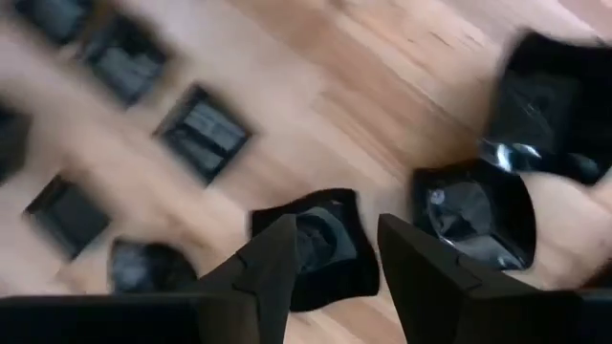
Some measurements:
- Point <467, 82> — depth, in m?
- 0.226 metres
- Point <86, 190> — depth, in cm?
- 28.0 centimetres
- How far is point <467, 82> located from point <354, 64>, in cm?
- 8.3 centimetres
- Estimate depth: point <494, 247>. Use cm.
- 21.6 centimetres
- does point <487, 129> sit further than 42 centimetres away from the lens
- No
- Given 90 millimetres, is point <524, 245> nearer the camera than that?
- No
